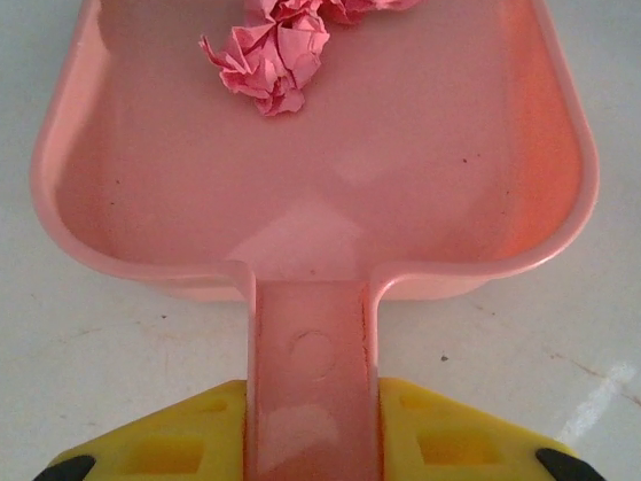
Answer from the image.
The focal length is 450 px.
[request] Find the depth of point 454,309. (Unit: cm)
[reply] around 13.5 cm
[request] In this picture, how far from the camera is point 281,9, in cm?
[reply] around 14.3 cm
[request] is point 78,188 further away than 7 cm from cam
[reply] yes
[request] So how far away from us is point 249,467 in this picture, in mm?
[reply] around 80 mm
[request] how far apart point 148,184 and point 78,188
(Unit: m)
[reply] around 0.023 m
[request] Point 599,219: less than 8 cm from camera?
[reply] no
